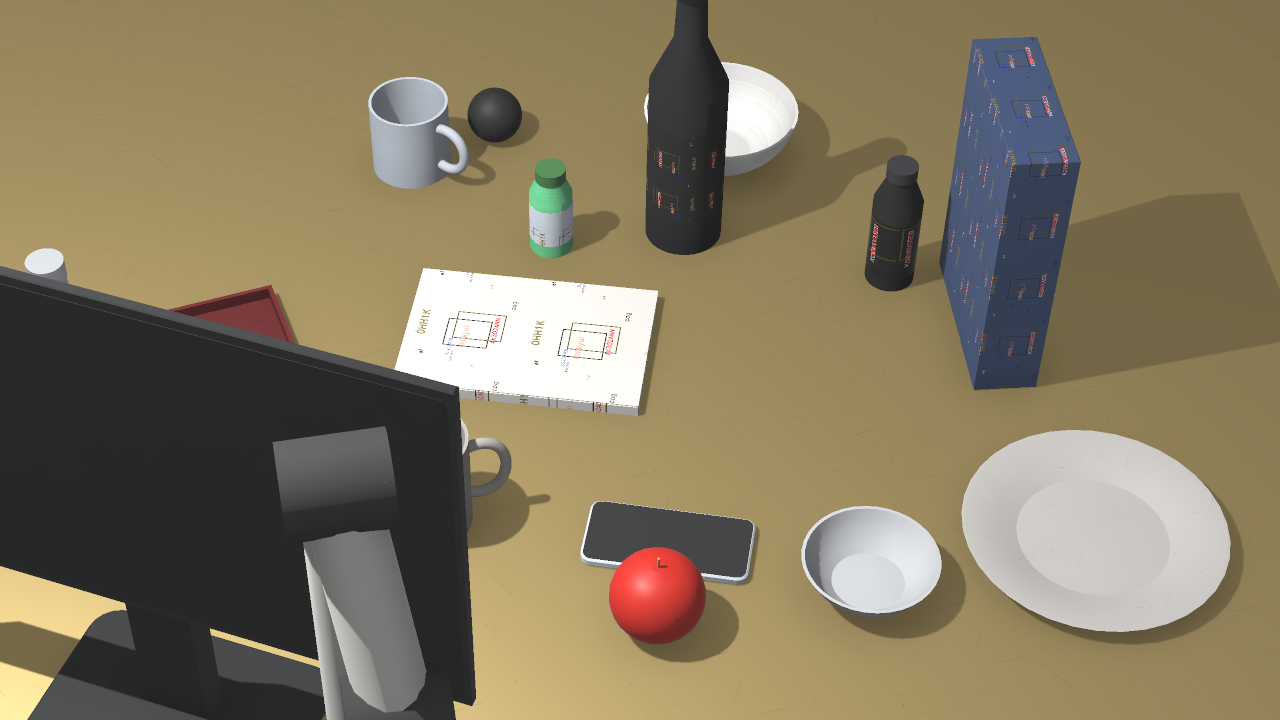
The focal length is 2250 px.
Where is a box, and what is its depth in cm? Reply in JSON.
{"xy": [1007, 211], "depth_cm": 195.2}
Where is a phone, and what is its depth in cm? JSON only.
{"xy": [672, 530], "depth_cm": 196.7}
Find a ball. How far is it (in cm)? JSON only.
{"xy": [494, 114], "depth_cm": 231.3}
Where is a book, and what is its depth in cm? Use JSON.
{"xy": [531, 340], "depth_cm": 212.7}
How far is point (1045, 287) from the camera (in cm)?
202.0
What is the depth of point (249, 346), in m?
1.46
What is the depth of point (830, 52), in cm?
247.4
